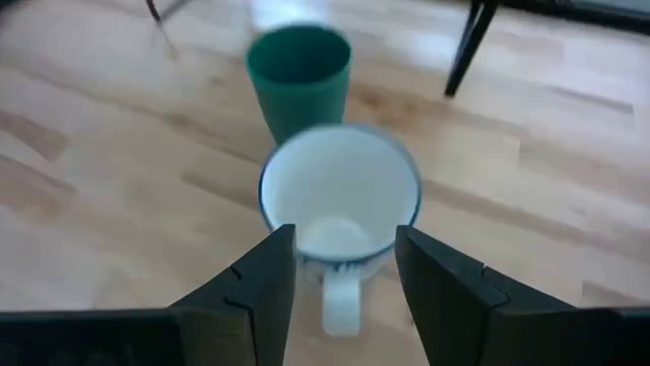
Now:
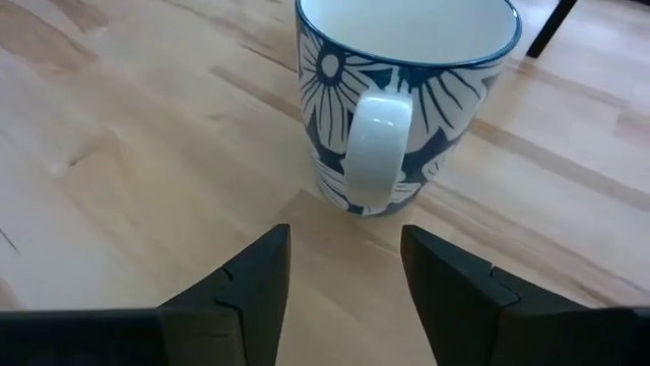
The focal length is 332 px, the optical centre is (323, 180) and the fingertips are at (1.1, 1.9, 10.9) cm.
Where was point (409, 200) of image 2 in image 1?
[372, 277]
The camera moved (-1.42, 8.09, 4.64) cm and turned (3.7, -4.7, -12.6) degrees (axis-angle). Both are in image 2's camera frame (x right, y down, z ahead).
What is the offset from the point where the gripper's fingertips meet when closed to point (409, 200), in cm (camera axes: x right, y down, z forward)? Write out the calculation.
In image 1: (372, 277)
Lens distortion: small
Without the rotation = (372, 277) rotated by (-3.7, 4.7, 12.6) degrees = (376, 314)
Shift in y = 314 - 200 = 114 px
Pixels from centre = 314 - 180 = 134 px
Depth = (focal length * move down - pixels from centre * move ahead) / shift = (332 * 8.09 - 134 * 4.64) / 114 = (2685.88 - 621.76) / 114 = 2064.12 / 114 = 18.1 cm
Right of the camera = (x - centre x) * depth / focal length = (409 - 323) * 18.1 / 332 = 4.7 cm
Down from the camera = (y - centre y) * depth / focal length = (200 - 180) * 18.1 / 332 = 1.1 cm
Offset = (right, down, depth) - fingertips = (4.7, 1.1, 18.1) - (1.1, 1.9, 10.9) = (3.6, -0.8, 7.2) cm
Between the fingers? no
